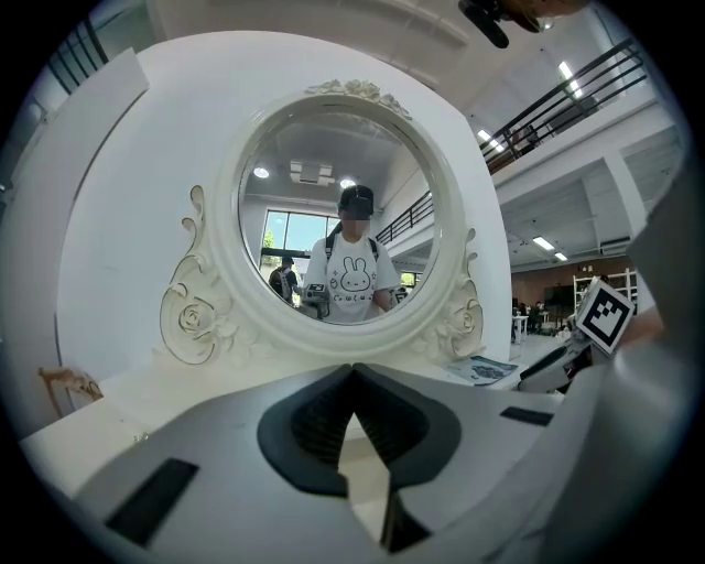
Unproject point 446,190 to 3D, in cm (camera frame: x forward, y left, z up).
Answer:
(34.6, -23.5, 21.6)

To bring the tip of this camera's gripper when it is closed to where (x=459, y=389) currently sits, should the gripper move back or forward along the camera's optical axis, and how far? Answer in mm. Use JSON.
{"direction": "back", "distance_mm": 47}

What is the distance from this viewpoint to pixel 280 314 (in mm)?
229

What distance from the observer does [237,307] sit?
0.730 ft

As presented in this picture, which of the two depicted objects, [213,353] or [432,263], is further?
[432,263]

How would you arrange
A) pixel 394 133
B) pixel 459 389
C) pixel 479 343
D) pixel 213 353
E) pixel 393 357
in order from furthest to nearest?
pixel 394 133 → pixel 479 343 → pixel 393 357 → pixel 213 353 → pixel 459 389

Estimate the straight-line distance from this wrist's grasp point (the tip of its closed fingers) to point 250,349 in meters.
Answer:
0.207

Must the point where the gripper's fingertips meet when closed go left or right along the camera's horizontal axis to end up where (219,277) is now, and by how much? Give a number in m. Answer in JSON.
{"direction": "left", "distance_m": 0.207}

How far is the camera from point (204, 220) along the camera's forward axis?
21.2cm

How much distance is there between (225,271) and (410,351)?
34.2 centimetres

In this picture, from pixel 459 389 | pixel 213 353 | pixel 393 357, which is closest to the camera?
pixel 459 389

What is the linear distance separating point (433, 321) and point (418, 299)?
0.184 ft

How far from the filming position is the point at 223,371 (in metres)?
0.204

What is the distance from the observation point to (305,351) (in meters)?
0.235

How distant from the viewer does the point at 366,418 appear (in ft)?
0.286

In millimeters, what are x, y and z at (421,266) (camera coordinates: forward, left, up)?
(346, -154, 26)

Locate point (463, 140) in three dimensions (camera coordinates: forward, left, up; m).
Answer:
(0.504, -0.480, 0.588)

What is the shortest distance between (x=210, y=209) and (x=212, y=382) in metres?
0.280

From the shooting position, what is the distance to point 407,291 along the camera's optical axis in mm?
327

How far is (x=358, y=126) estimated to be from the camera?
0.361 m

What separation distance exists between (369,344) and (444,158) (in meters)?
0.496

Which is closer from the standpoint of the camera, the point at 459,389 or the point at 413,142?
the point at 459,389

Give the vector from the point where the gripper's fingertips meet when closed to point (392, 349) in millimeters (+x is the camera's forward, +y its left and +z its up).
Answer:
(161, -65, -72)

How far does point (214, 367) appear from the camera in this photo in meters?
0.200

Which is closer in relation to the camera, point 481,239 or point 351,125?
point 351,125

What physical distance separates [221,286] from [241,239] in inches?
3.40

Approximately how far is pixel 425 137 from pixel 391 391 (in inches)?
21.83
